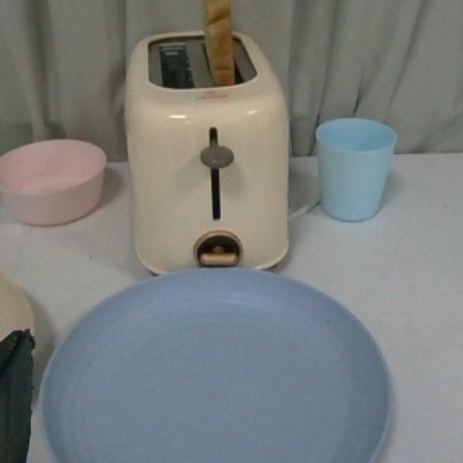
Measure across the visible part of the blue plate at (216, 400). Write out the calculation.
Real size: about 22.0 cm
Edge pixels: (40, 405), (389, 405)
Size in the image = 389 - 40 = 349 px
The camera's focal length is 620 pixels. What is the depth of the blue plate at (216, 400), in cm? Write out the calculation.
Depth = focal length * real size / size in the image = 620 * 22.0 / 349 = 39.1 cm
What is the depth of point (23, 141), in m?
0.706
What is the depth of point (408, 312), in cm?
49.2
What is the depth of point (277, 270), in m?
0.540
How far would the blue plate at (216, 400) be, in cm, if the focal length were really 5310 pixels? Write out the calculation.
Depth = focal length * real size / size in the image = 5310 * 22.0 / 349 = 334.7 cm
